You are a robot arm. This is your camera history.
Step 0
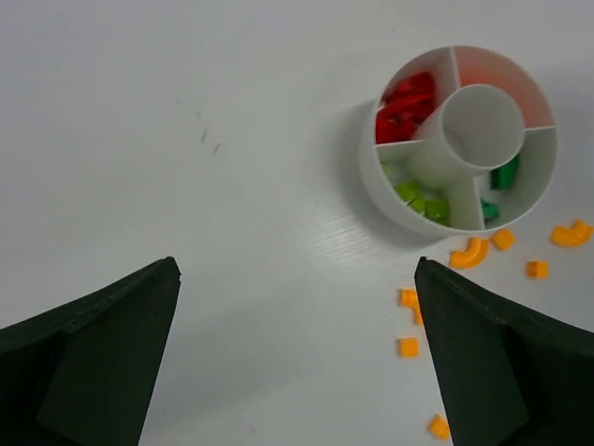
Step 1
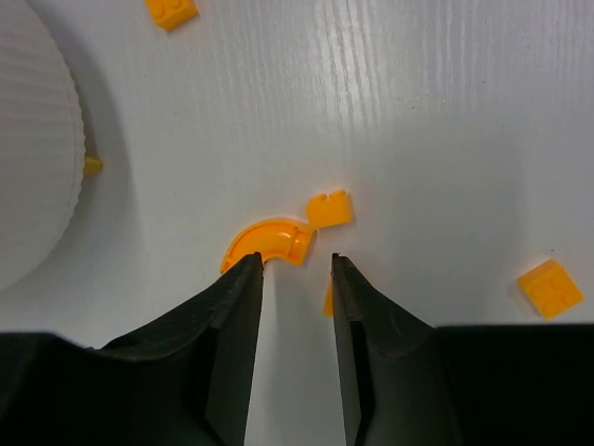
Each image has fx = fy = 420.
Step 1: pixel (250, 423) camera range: 197 mm.
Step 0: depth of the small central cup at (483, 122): 318 mm.
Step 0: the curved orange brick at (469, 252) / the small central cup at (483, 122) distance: 130 mm.
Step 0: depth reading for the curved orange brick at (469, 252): 389 mm.
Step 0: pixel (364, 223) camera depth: 394 mm.
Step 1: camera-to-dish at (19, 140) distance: 135 mm.
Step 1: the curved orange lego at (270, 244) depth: 172 mm.
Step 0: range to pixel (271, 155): 397 mm.
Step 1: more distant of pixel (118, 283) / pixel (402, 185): Pixel (118, 283).
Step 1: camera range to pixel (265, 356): 188 mm.
